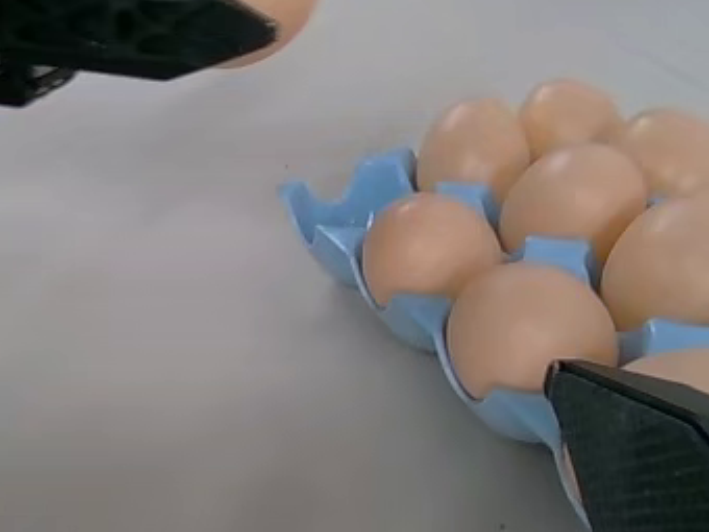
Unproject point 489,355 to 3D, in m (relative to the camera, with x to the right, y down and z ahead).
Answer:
(0.034, 0.024, 0.220)

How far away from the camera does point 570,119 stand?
0.327 metres

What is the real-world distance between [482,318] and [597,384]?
12.6cm

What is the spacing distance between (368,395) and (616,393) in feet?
0.552

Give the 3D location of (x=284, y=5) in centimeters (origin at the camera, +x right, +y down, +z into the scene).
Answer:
(-2.0, -7.1, 23.1)

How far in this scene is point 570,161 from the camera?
27.8cm

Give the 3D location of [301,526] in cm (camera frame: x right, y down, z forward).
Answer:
(-1.4, 6.8, 21.2)

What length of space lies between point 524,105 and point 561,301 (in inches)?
5.40

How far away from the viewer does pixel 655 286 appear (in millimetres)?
240

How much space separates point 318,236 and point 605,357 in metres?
0.105

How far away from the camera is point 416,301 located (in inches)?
9.59

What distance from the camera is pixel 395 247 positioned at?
252mm

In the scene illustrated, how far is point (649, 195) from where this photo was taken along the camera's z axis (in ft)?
0.949

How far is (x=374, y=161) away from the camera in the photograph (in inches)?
12.56

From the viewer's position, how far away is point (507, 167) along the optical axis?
1.011ft

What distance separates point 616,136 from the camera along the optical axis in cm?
30.9

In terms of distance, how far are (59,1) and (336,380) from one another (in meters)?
0.138

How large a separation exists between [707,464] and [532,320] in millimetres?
145
